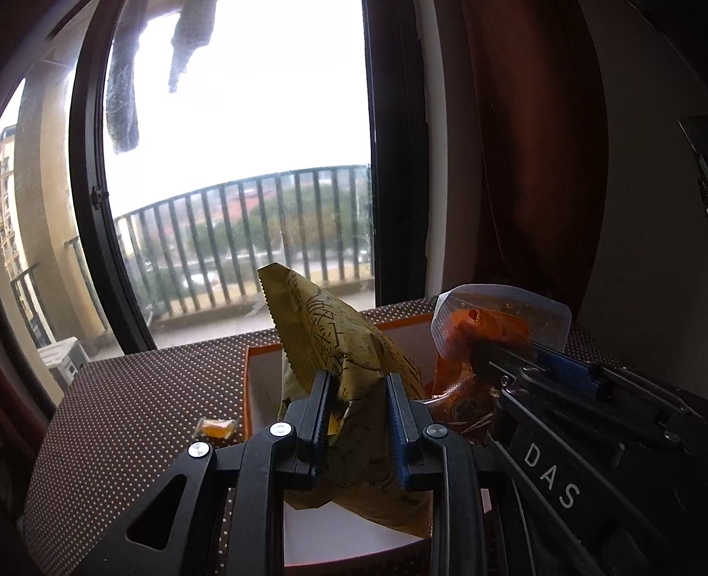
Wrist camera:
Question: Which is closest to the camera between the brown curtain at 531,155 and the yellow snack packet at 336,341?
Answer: It's the yellow snack packet.

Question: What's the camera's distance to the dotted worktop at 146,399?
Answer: Approximately 32.3 cm.

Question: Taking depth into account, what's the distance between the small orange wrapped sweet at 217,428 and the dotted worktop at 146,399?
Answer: Around 16.8 cm, point to point.

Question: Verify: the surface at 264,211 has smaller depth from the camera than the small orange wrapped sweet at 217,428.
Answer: no

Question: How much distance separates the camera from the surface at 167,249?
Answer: Roughly 54.0 cm from the viewpoint.

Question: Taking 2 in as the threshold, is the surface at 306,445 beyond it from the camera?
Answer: yes

